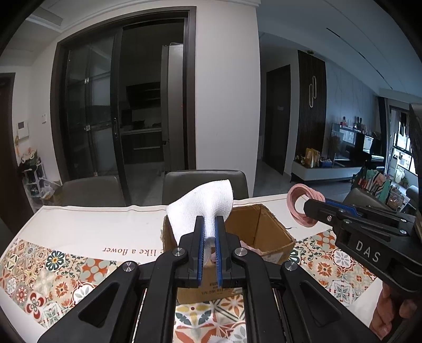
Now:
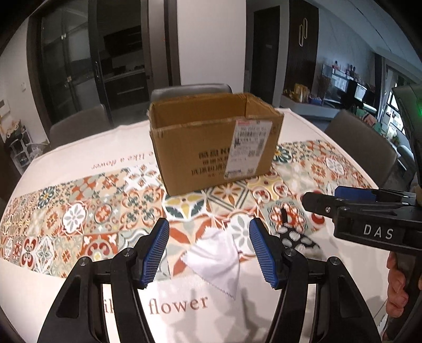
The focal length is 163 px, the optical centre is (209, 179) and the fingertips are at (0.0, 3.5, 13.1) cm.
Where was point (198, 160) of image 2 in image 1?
[208, 286]
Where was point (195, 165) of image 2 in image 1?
[205, 289]
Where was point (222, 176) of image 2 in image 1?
[230, 293]
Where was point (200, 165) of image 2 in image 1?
[210, 289]
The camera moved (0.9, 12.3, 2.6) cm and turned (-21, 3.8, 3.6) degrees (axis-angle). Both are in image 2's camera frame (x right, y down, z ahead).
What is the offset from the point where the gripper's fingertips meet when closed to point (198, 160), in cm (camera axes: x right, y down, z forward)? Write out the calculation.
Match in image 1: (208, 286)
Lens distortion: too large to triangulate
Estimated depth ≈ 27.0 cm
Right of the camera = (x − centre x) × depth / focal length = (198 − 209) × 27.0 / 163 = -1.8 cm
Down from the camera = (y − centre y) × depth / focal length = (160 − 179) × 27.0 / 163 = -3.1 cm
From the fingertips = (right, down, depth) − fingertips = (-1.8, -3.1, 27.0) − (0.0, 3.5, 13.1) = (-1.8, -6.6, 13.9) cm
If I closed now, would that point be between the fingertips? no
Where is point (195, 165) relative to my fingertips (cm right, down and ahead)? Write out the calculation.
Match in image 1: (205, 289)
Lens distortion: too large to triangulate
Estimated depth ≈ 27.7 cm
Right of the camera = (x − centre x) × depth / focal length = (195 − 209) × 27.7 / 163 = -2.4 cm
Down from the camera = (y − centre y) × depth / focal length = (165 − 179) × 27.7 / 163 = -2.4 cm
From the fingertips = (right, down, depth) − fingertips = (-2.4, -2.4, 27.7) − (0.0, 3.5, 13.1) = (-2.4, -5.9, 14.6) cm
If I closed now, would that point be between the fingertips? no
